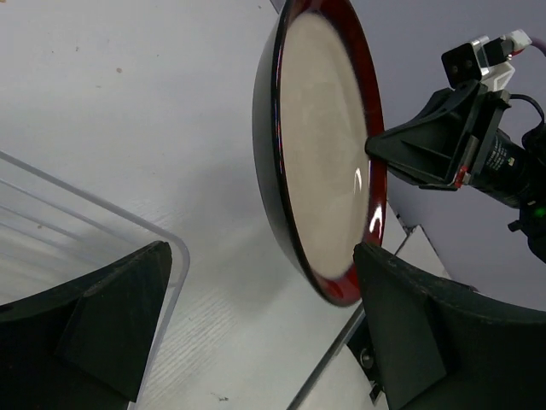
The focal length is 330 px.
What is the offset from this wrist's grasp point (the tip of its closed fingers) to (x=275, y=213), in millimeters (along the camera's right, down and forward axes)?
(6, -15, 12)

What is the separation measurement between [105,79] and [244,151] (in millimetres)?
205

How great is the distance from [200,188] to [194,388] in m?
0.234

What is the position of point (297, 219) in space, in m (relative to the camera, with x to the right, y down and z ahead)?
(0.014, 0.006, 0.207)

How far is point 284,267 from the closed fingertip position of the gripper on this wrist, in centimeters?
34.2

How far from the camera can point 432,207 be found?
743mm

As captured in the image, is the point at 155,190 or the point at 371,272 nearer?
the point at 371,272

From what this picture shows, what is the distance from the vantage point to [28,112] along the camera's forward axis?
336 millimetres

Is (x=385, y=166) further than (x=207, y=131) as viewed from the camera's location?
No

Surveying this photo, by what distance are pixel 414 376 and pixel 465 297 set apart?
26mm

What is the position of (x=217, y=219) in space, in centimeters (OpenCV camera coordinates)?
(-7.6, 1.3, 43.8)

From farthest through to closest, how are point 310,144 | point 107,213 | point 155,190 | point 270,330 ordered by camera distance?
point 270,330 → point 155,190 → point 107,213 → point 310,144

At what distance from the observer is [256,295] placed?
43.6 centimetres

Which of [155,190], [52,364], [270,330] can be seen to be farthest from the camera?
[270,330]

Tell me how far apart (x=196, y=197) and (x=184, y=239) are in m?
0.060

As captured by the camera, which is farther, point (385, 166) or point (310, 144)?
point (385, 166)

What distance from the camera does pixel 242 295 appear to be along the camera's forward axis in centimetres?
42.5

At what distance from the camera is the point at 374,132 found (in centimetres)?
30.4

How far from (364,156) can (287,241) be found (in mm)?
171

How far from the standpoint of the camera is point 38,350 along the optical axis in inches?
2.66

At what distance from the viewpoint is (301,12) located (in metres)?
0.202

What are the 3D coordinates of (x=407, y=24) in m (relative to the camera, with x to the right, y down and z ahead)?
(0.250, -0.351, 0.626)

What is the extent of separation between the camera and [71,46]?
390 millimetres

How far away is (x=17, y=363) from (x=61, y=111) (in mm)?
373

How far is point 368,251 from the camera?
0.430 ft

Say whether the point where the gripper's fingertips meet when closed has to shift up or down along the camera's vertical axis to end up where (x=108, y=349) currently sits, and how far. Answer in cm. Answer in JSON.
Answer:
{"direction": "down", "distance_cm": 2.4}

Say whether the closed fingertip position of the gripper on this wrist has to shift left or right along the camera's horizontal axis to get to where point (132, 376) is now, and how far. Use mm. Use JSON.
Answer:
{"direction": "left", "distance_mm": 42}
